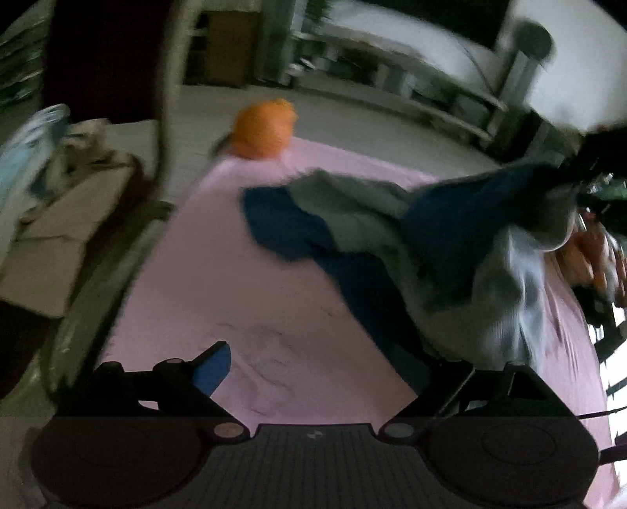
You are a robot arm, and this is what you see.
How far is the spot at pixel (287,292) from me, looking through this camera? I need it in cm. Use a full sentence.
The distance from the camera to the spot at pixel (287,292) is 29.0 cm.
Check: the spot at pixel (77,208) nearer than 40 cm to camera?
Yes.
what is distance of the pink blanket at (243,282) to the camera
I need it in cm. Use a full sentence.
The camera sees the pink blanket at (243,282) at a depth of 28.6 cm.
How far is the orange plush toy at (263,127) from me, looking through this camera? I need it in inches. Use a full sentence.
The orange plush toy at (263,127) sits 15.0 in from the camera.
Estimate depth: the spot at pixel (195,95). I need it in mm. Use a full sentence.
The spot at pixel (195,95) sits 1586 mm from the camera.
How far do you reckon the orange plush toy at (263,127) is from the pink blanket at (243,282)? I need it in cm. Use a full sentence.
In the real scene, the orange plush toy at (263,127) and the pink blanket at (243,282) are separated by 24.1 cm, point to point.
